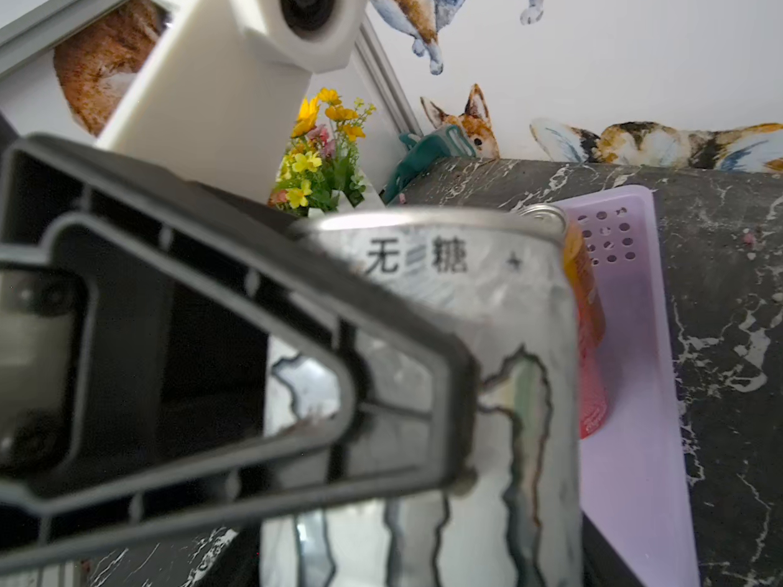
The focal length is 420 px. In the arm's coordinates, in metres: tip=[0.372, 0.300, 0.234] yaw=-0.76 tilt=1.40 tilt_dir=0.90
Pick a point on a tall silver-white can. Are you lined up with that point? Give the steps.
Tall silver-white can: pixel (420, 300)
Where the gripper would land if it went straight down: below the image
Error right in the image ≈ 0.026 m
Error up in the image ≈ 0.000 m
Image right, in the arm's axes = (cos(yaw), sin(yaw)) = (cos(-0.76), sin(-0.76)) = (0.725, -0.689)
Image up, in the arm's axes = (-sin(yaw), cos(yaw)) = (0.689, 0.725)
Move = error right × image right + error up × image up = 0.026 × (0.725, -0.689) + 0.000 × (0.689, 0.725) = (0.019, -0.018) m
New position = tip + move = (0.372, 0.300) + (0.019, -0.018) = (0.391, 0.282) m
Length of the move = √(0.019² + (-0.018)²) = 0.026 m
Lined up (within 0.02 m)? 0.026 ≥ 0.02, so no
